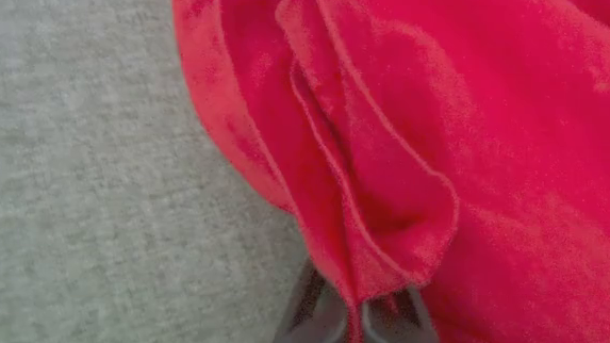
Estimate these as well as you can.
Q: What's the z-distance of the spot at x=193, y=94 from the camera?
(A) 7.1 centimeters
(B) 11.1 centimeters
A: (B)
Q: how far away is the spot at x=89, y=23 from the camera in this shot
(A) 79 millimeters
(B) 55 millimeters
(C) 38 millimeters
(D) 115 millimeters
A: (D)
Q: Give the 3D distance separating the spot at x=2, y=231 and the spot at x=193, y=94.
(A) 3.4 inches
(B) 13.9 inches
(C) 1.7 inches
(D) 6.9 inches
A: (C)
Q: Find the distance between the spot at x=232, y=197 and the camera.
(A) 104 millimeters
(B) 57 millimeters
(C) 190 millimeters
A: (A)
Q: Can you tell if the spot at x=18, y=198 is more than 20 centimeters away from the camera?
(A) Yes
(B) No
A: (B)
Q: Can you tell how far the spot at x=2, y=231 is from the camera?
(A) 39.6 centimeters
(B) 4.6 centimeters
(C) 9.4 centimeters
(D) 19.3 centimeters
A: (C)
